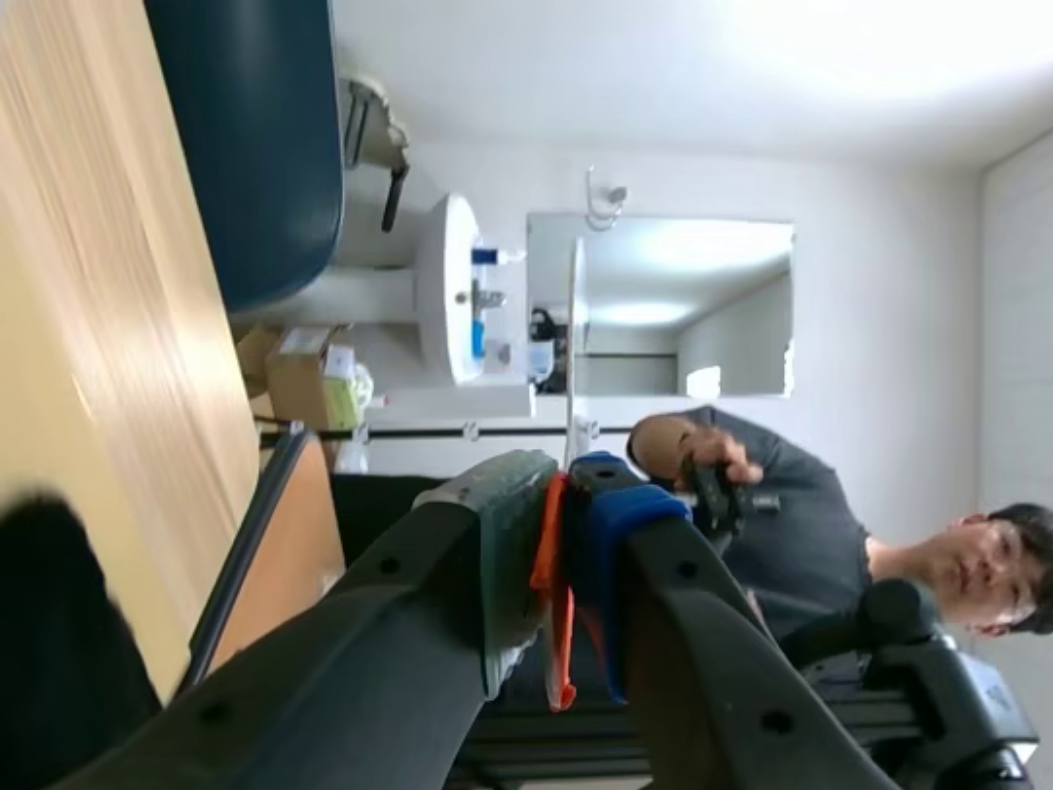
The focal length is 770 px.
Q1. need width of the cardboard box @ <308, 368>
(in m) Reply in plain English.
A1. The span of the cardboard box @ <308, 368> from edge to edge is 0.2 m.

